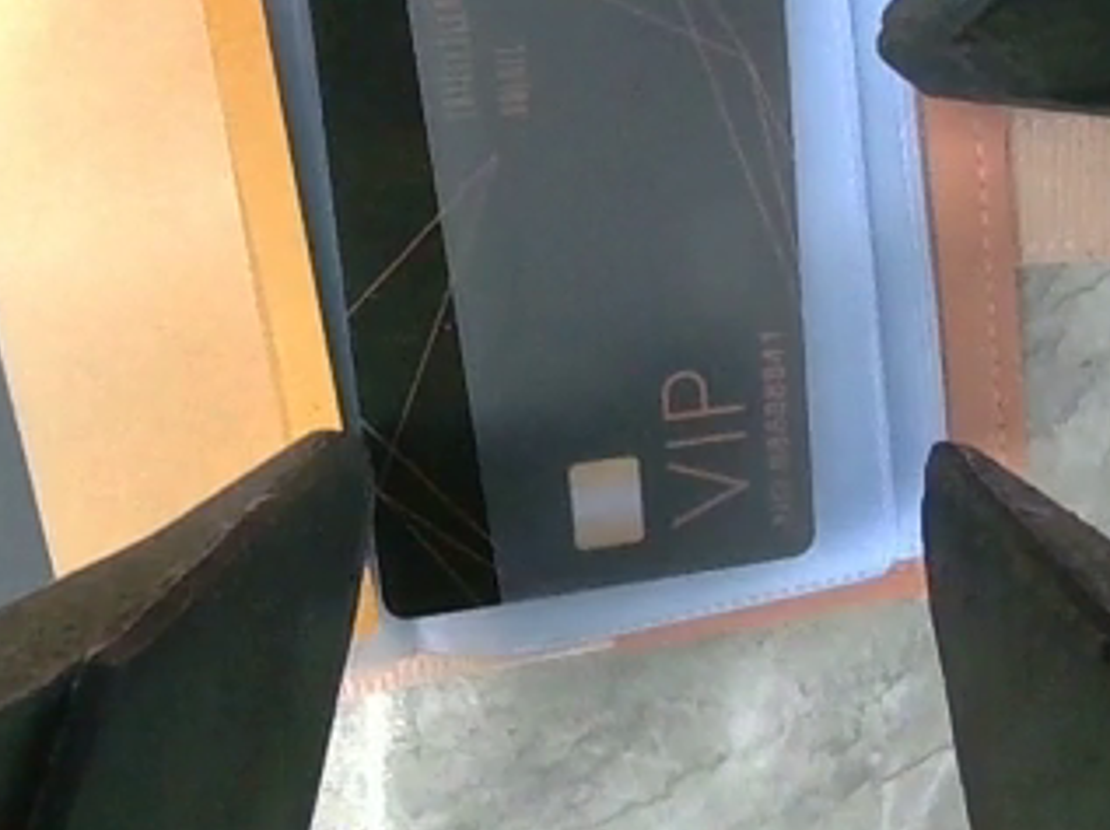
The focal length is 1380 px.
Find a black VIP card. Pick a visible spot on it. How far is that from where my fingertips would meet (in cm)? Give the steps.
Where the fingertips would meet: at (666, 473), depth ≈ 14.9 cm
Black VIP card: at (555, 61), depth ≈ 15.6 cm
Ahead = object depth - fingertip depth = 15.6 - 14.9 = 0.7 cm
Right of the fingertips ≈ -1.3 cm
Down from the fingertips ≈ -4.6 cm
Distance = √(ahead² + right² + down²) = √(0.7² + (-1.3)² + (-4.6)²) = 4.8 cm
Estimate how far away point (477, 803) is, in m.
0.185
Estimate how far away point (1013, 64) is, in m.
0.126
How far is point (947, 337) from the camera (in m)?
0.177
